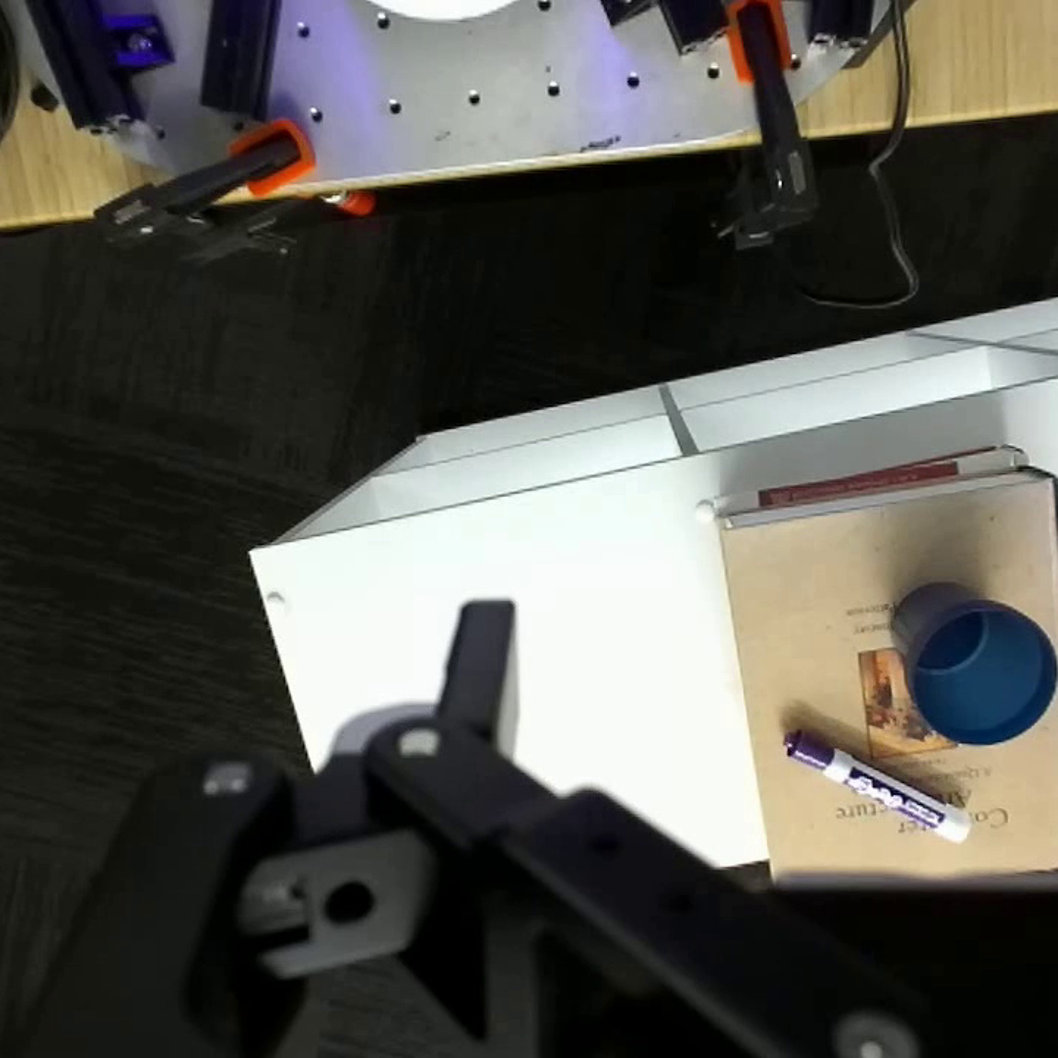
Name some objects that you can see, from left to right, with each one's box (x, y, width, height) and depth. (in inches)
black orange clamp: [94, 120, 278, 142]; 21.0 in
metal plate: [100, 0, 754, 185]; 21.3 in
black orange clamp: [720, 0, 98, 248]; 20.9 in
purple dry-erase marker: [785, 730, 185, 113]; 25.2 in
blue cup: [890, 582, 168, 163]; 24.3 in

